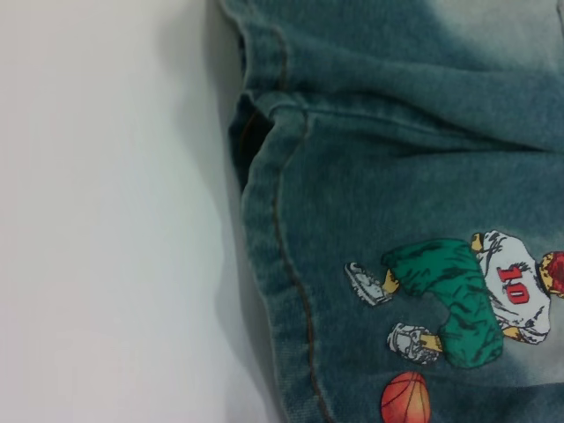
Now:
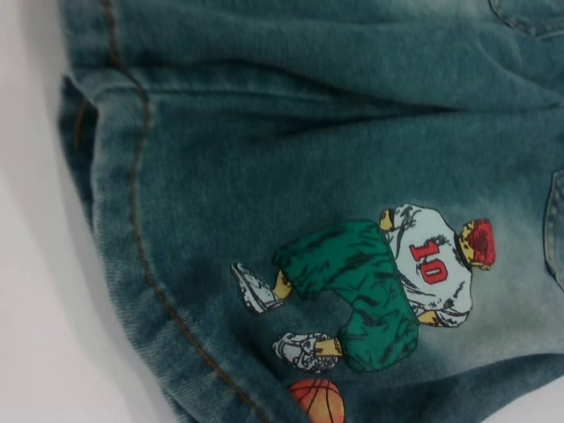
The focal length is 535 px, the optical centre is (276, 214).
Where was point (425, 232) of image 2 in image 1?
[510, 257]
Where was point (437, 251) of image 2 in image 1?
[520, 276]
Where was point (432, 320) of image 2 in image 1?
[515, 335]
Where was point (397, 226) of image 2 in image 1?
[486, 249]
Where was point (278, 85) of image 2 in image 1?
[399, 115]
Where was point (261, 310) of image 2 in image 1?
[373, 303]
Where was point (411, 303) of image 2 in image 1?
[497, 317]
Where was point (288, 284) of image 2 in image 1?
[396, 281]
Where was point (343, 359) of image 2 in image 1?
[443, 355]
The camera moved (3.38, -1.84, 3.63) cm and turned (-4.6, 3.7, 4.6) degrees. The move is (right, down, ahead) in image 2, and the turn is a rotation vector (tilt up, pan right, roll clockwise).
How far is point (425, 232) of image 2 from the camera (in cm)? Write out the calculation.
Same point in image 1: (510, 257)
Lens distortion: small
With the camera's turn undone = (510, 257) rotated by (4.6, -3.7, -4.6) degrees = (470, 196)
Shift in x = 470 - 425 = 45 px
Pixels from centre = 470 - 276 = 194 px
Depth = (focal length * move right - pixels from centre * move ahead) / shift = (535 * 3.38 - 194 * 3.63) / 45 = (1808.3 - 704.22) / 45 = 1104.08 / 45 = 24.5 cm
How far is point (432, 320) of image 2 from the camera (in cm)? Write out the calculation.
Same point in image 1: (515, 335)
Lens distortion: small
With the camera's turn undone = (515, 335) rotated by (4.6, -3.7, -4.6) degrees = (479, 271)
Shift in y = 271 - 320 = -49 px
Pixels from centre = 271 - 214 = 57 px
Depth = (focal length * move down - pixels from centre * move ahead) / shift = (535 * (-1.84) - 57 * 3.63) / (-49) = (-984.4 - 206.91) / (-49) = -1191.31 / (-49) = 24.3 cm
